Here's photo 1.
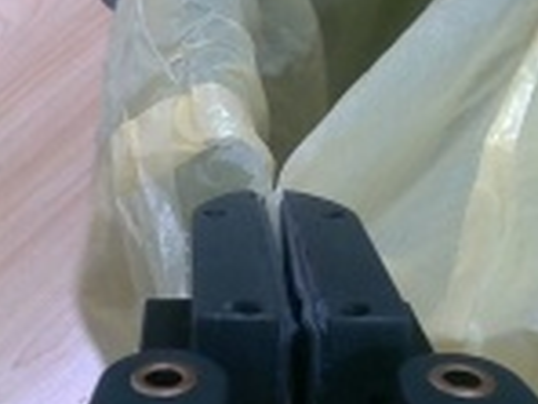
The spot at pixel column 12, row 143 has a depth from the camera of 45 cm.
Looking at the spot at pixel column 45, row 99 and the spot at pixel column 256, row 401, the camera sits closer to the spot at pixel column 256, row 401.
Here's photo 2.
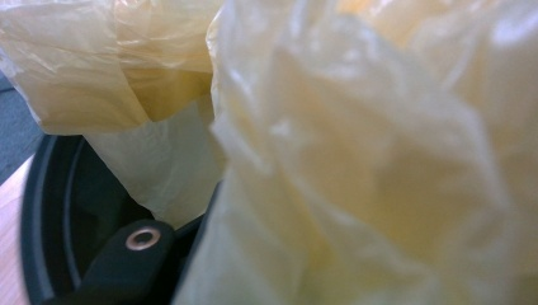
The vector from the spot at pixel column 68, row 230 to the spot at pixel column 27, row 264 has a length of 2 cm.
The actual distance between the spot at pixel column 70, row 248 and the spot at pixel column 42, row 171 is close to 4 cm.
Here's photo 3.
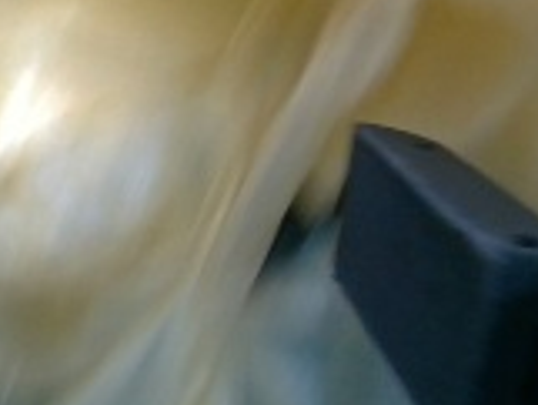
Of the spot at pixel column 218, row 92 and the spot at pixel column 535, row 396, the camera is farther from the spot at pixel column 218, row 92.
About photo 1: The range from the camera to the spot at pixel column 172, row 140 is 15 cm.
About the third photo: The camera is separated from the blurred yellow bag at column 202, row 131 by 12 cm.
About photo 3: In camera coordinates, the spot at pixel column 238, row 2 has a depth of 13 cm.
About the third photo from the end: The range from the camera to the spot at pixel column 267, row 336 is 9 cm.
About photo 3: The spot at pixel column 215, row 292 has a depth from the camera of 12 cm.
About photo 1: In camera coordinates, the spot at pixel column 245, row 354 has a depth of 9 cm.
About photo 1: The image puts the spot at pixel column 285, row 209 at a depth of 13 cm.
